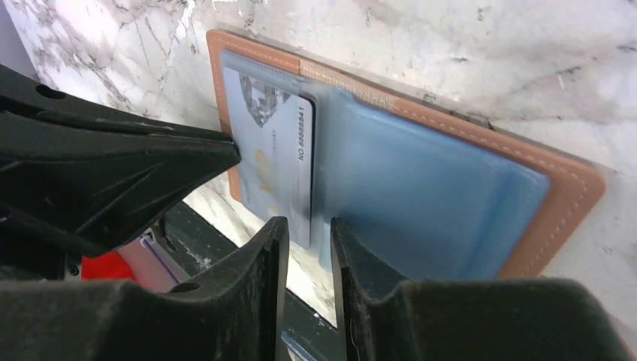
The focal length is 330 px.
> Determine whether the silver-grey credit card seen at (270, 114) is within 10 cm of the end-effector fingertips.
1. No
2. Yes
2
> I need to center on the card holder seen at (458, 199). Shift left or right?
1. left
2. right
2
